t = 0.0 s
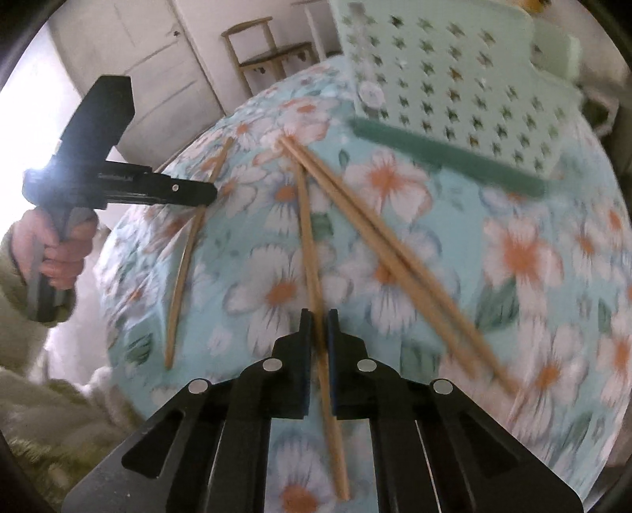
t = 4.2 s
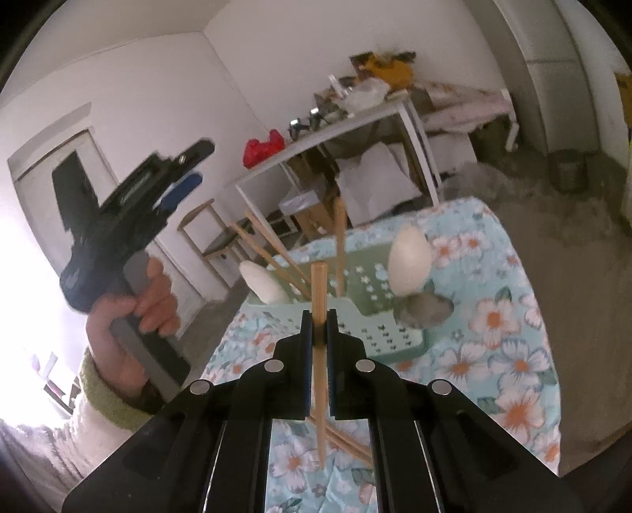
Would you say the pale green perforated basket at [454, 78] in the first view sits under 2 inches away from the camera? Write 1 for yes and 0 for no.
0
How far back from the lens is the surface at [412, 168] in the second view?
The range from the camera to the surface at [412, 168] in the second view is 57.9 inches.
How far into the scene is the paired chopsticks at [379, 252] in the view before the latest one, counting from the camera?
The paired chopsticks at [379, 252] in the view before the latest one appears at a camera distance of 4.8 inches.
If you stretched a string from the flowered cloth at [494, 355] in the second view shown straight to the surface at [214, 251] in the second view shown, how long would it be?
Going straight from the flowered cloth at [494, 355] in the second view shown to the surface at [214, 251] in the second view shown covers 62.9 inches.
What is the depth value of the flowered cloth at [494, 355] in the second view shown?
The distance between the lens and the flowered cloth at [494, 355] in the second view shown is 7.5 inches.
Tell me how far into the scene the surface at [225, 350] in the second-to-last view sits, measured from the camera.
The camera sees the surface at [225, 350] in the second-to-last view at a depth of 4.5 inches.
